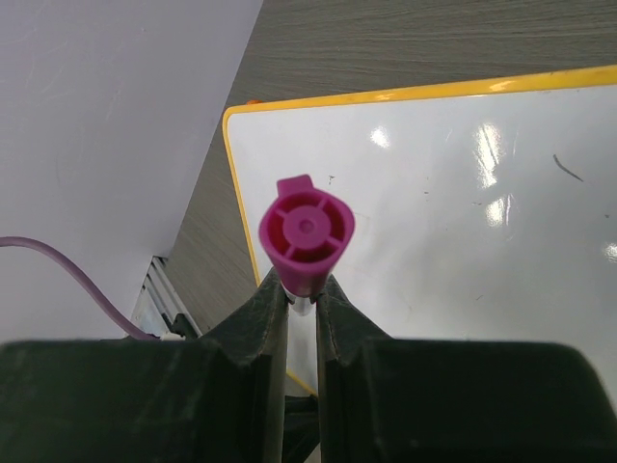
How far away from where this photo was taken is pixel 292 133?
0.837 feet

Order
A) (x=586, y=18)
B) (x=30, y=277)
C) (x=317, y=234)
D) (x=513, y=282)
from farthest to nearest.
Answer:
(x=30, y=277) > (x=586, y=18) > (x=513, y=282) > (x=317, y=234)

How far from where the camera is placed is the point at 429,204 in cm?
19.4

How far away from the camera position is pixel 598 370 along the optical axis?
16.1 cm

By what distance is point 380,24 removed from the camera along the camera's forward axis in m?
0.449

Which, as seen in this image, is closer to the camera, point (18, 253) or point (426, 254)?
point (426, 254)

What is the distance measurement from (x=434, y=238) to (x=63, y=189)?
28.03 inches

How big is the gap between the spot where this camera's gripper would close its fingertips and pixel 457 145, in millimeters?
93

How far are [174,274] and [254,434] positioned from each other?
0.717 m

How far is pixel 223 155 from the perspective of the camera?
26.71 inches

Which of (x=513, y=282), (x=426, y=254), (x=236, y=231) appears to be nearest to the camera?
(x=513, y=282)

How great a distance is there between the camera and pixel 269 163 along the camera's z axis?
288 millimetres

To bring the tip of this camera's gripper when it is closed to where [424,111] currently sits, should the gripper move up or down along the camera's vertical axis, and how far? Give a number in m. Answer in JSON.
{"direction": "up", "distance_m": 0.074}

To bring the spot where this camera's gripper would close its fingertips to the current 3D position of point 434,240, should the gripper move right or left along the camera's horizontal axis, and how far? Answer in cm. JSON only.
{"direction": "right", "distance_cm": 6.9}

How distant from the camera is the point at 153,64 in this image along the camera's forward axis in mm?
685

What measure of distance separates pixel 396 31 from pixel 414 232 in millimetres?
319

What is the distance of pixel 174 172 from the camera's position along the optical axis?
30.79 inches

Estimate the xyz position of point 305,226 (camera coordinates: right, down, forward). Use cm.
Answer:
(-0.1, -0.1, 7.2)

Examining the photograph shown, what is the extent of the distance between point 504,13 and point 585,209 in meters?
0.275

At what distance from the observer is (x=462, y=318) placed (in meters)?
0.204

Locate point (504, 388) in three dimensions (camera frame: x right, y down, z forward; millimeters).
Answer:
(17, 13, 32)

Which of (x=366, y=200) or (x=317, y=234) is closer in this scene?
(x=317, y=234)

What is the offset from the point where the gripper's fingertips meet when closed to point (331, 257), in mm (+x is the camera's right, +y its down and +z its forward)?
(7, -13, -76)

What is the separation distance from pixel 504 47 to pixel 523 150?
0.234 m

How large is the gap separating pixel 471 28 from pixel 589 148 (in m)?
0.280

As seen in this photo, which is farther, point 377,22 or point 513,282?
point 377,22

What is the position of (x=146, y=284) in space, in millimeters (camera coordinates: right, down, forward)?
(-361, 117, 827)
